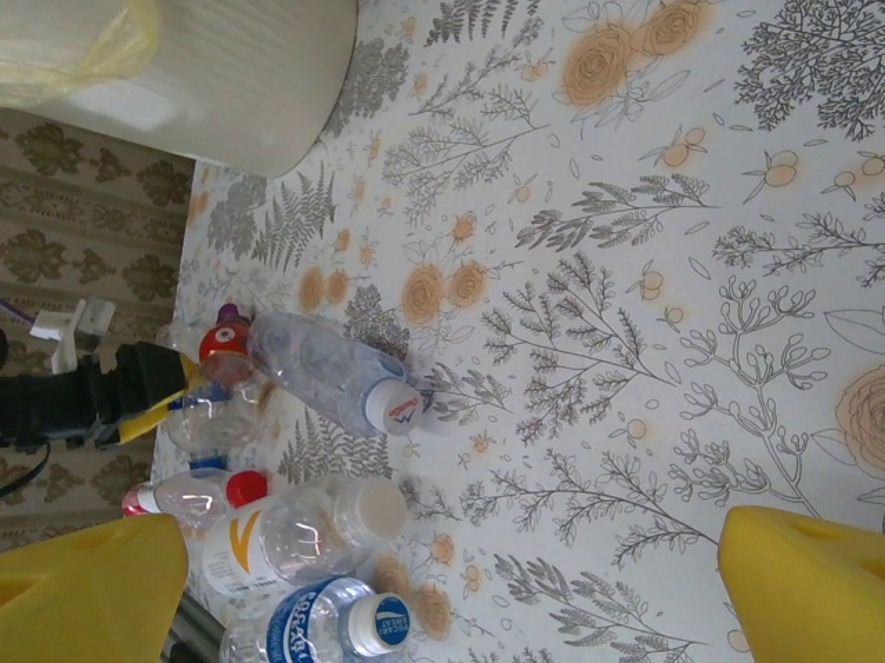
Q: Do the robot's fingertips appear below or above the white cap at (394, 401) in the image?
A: below
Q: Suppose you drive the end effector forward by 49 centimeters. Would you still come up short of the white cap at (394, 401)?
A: no
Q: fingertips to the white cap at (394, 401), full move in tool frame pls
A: left: 3.0 centimeters, down: 10.0 centimeters, forward: 20.1 centimeters
